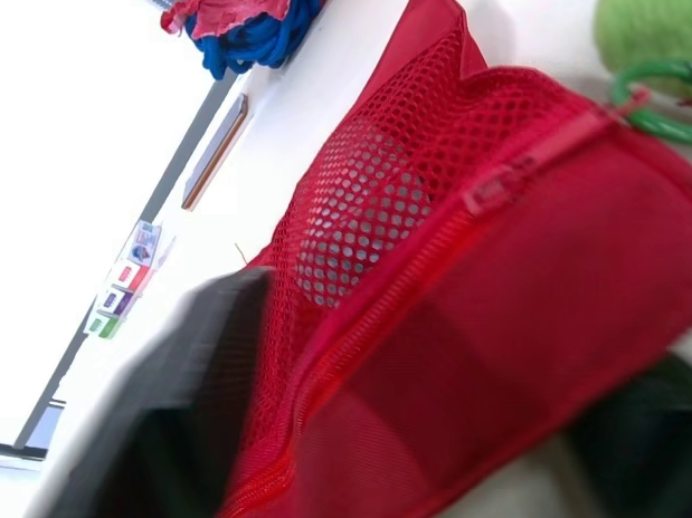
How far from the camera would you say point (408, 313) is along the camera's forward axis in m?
0.082

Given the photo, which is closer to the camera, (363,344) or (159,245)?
(363,344)

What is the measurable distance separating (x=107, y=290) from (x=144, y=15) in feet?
1.495

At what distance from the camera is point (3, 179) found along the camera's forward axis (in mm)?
832

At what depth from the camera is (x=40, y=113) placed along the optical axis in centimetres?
77.6

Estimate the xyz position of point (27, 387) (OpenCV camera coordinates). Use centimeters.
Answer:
(-85.4, 34.6, 115.5)

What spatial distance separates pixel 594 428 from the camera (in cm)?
6.7

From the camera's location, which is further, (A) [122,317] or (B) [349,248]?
(A) [122,317]

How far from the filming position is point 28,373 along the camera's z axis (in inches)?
44.21

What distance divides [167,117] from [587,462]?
0.881m

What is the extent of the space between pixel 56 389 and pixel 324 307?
4.425ft

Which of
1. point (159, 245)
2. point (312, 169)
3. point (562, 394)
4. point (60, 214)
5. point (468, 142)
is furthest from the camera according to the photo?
point (60, 214)

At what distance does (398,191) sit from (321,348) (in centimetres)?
5.7

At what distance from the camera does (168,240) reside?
597 mm

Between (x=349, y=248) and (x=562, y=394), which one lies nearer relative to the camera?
(x=562, y=394)

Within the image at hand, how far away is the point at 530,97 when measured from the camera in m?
0.100

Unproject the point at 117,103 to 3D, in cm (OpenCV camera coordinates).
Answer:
(-41.4, -28.3, 78.4)

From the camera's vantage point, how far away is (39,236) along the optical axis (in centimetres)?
90.6

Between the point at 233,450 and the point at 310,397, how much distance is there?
1.05 inches

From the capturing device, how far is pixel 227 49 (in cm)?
42.1

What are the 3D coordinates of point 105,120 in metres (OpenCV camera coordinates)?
(-0.443, -0.257, 0.796)

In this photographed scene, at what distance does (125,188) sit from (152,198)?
53 millimetres

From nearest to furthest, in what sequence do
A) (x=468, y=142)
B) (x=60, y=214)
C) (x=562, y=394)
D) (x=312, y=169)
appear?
(x=562, y=394), (x=468, y=142), (x=312, y=169), (x=60, y=214)
